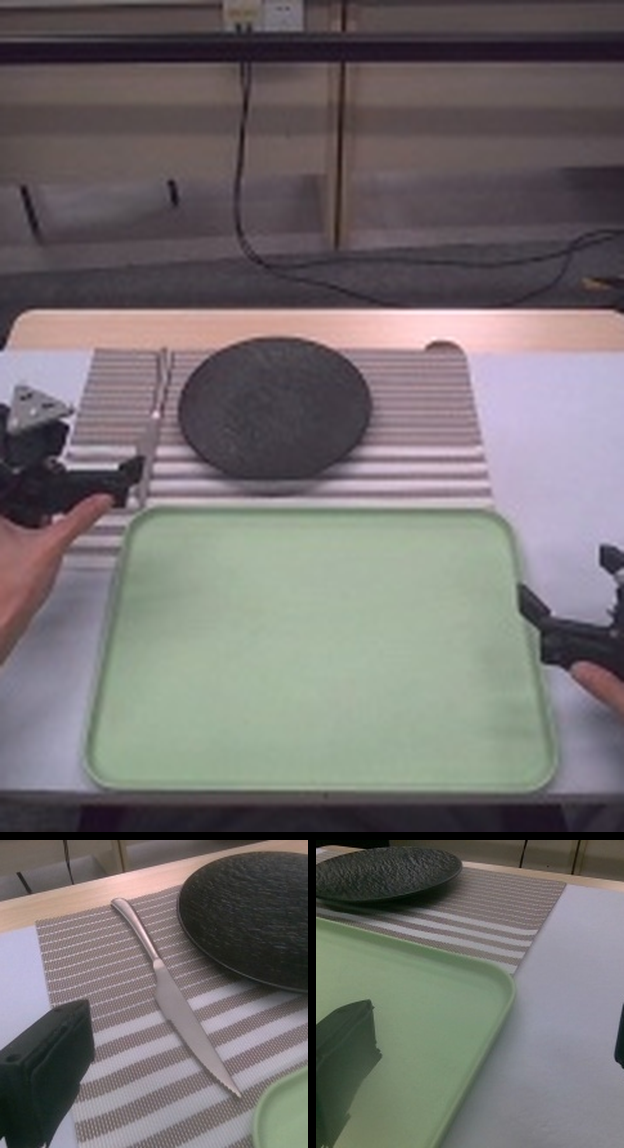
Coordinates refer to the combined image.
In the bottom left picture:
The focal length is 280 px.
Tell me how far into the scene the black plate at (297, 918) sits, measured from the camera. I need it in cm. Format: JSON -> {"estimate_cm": 25.1}
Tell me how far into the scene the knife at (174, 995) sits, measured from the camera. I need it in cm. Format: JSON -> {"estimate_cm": 21.6}
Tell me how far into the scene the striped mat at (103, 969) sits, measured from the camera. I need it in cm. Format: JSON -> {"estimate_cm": 24.2}
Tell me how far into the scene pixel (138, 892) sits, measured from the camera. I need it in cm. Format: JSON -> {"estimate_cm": 35.2}
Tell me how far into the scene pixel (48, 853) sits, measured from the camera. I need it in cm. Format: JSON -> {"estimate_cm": 112.6}
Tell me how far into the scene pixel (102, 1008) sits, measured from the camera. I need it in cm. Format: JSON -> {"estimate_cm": 21.7}
